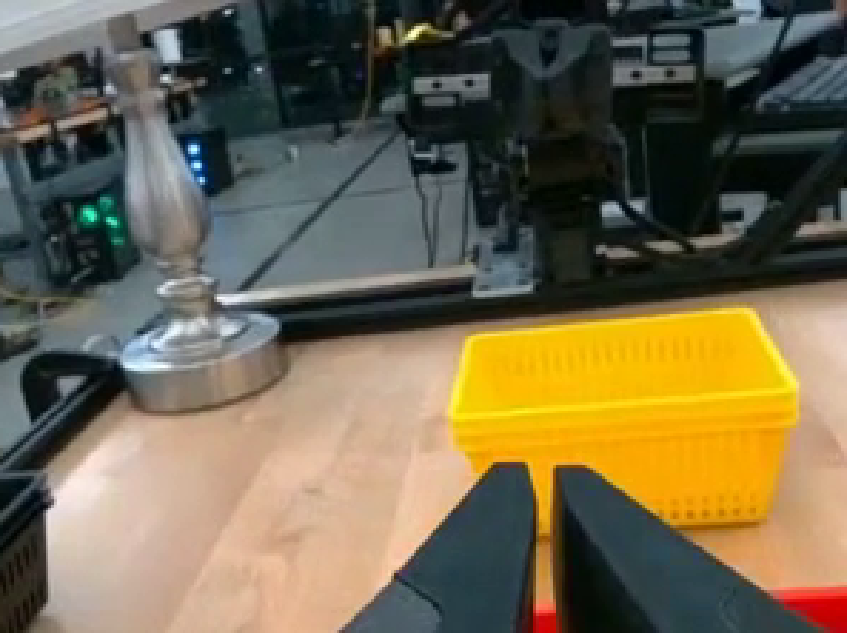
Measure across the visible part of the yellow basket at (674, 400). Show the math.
Physical span ≈ 15.1 cm
Edges: (456, 440), (797, 409)
Span in pixels = √((797 - 456)² + (440 - 409)²) = 342 px
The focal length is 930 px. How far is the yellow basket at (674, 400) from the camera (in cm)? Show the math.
Distance from the camera = focal length × physical span / span in pixels = 930 × 15.1 / 342 = 41.1 cm
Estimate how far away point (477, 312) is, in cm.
76.5
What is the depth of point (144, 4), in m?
0.521
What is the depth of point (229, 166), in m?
5.092
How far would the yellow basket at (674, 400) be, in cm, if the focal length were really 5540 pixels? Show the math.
Distance from the camera = focal length × physical span / span in pixels = 5540 × 15.1 / 342 = 244.6 cm
